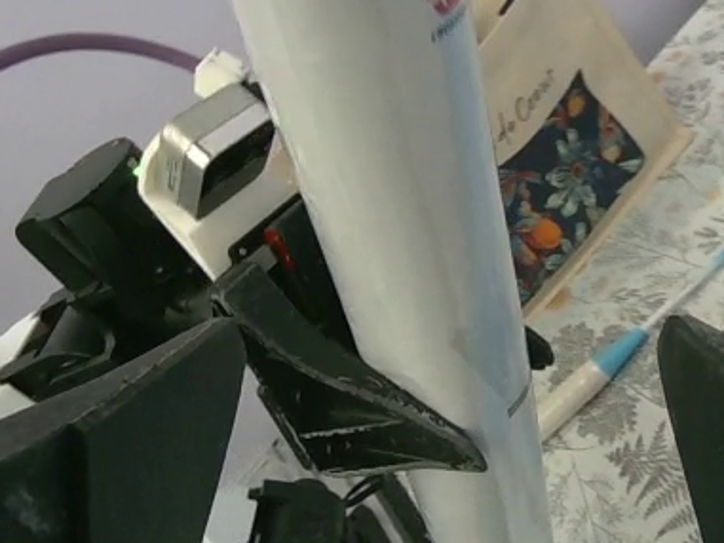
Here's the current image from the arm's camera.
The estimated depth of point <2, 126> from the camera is 71.7 centimeters.
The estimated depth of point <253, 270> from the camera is 29.4 centimeters.
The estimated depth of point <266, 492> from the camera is 58.0 centimeters.
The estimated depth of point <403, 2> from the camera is 18.0 centimeters.
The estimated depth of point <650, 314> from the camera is 61.7 centimeters.
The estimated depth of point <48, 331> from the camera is 42.7 centimeters.
